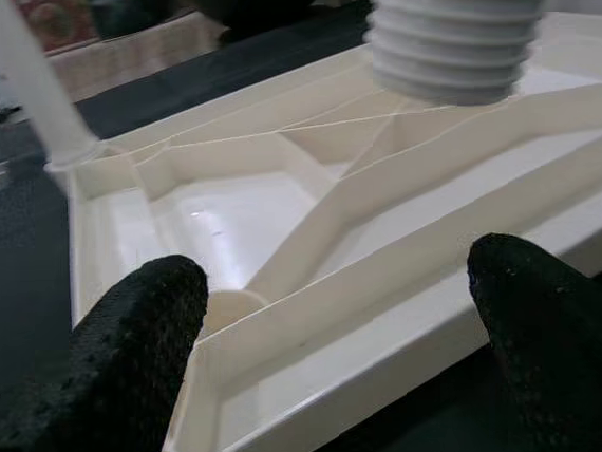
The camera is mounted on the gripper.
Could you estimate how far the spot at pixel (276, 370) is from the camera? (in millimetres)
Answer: The spot at pixel (276, 370) sits about 191 mm away.
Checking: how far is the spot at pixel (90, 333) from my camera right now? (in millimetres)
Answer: Maybe 67 mm.
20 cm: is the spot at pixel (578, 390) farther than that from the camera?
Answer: No
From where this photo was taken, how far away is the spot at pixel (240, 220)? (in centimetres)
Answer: Maybe 30.6 cm.
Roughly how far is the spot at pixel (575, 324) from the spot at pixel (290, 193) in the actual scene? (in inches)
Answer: ~10.4 in
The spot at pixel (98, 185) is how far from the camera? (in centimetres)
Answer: The spot at pixel (98, 185) sits about 37.7 cm away.
